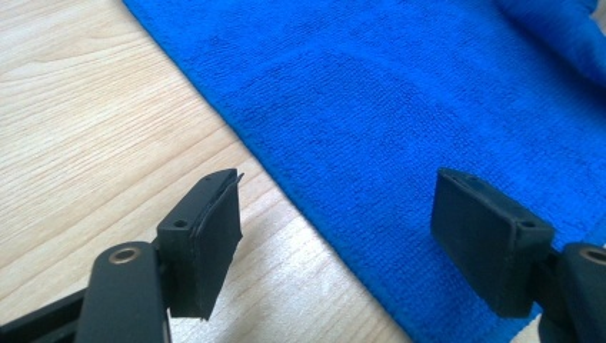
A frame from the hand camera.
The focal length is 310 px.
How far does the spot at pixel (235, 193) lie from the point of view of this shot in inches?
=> 3.5
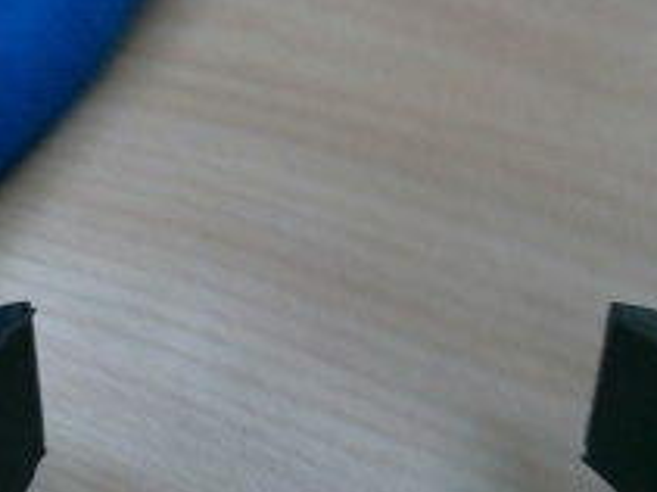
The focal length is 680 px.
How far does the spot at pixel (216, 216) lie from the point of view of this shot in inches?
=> 5.5
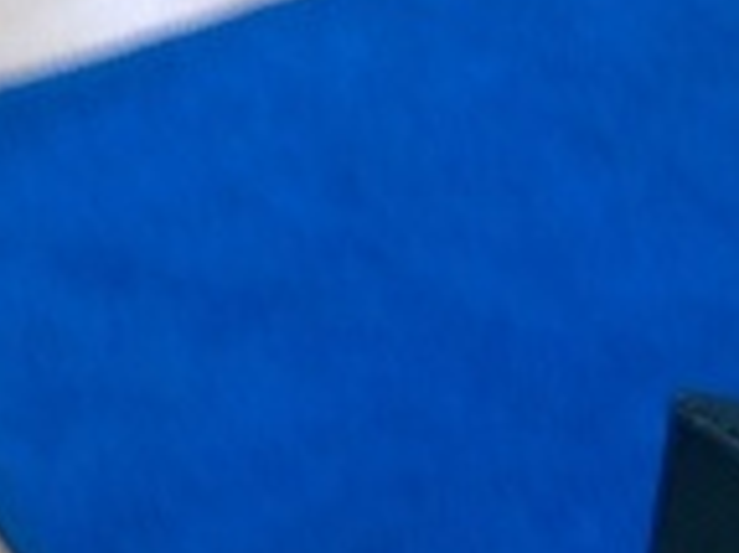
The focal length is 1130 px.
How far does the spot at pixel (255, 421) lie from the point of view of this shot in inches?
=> 8.6
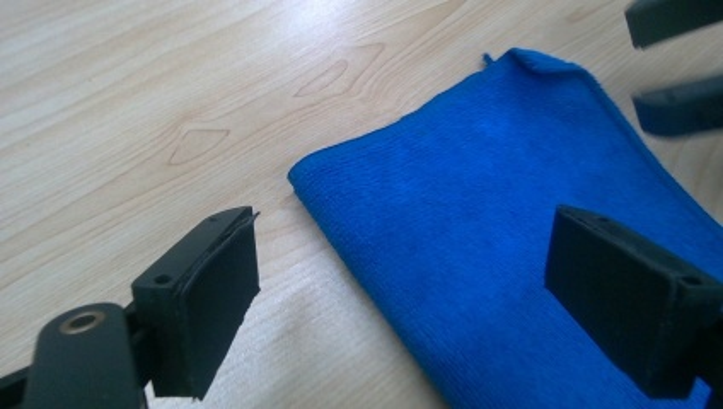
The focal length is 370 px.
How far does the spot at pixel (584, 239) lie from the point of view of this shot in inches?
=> 3.4
